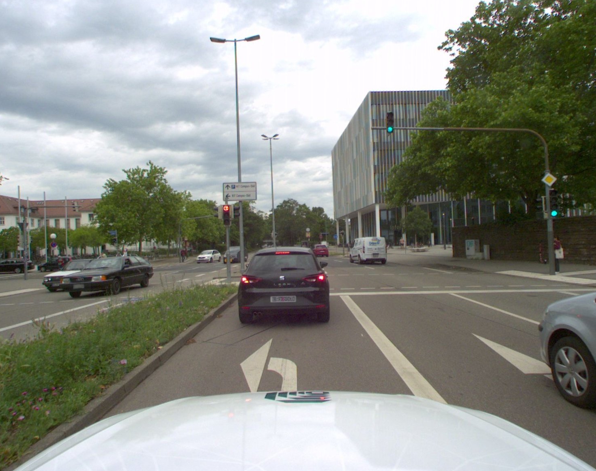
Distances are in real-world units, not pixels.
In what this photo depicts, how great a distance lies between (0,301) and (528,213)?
85.2 ft

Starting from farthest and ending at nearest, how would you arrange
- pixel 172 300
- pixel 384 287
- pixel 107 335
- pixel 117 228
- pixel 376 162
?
1. pixel 376 162
2. pixel 117 228
3. pixel 384 287
4. pixel 172 300
5. pixel 107 335

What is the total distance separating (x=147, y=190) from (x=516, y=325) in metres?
50.8

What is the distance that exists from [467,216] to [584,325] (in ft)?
234

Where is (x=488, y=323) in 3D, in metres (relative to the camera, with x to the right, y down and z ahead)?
(3.42, 1.56, 7.10)

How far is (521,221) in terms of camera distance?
2301 centimetres

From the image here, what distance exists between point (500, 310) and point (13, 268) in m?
44.2

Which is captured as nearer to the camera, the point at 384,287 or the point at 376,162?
the point at 384,287

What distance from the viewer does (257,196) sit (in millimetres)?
20208

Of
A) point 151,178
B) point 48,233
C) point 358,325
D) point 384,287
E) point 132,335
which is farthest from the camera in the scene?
point 48,233

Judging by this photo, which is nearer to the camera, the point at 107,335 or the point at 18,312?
the point at 107,335

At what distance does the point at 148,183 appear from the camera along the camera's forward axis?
160 ft

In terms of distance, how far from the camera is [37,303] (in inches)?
510

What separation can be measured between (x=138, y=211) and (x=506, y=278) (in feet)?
142

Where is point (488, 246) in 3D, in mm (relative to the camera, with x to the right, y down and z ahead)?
(12440, 738, 25872)

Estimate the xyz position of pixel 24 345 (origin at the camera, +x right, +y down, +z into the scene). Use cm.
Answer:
(-367, 146, 519)

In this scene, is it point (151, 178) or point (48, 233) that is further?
point (48, 233)

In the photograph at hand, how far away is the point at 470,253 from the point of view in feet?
91.1

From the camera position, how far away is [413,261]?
29.9m

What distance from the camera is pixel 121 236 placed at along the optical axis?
49104 mm

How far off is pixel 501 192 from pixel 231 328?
26.5 meters

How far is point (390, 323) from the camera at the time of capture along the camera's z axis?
7.21 meters

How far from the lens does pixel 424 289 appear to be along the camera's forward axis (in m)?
12.0
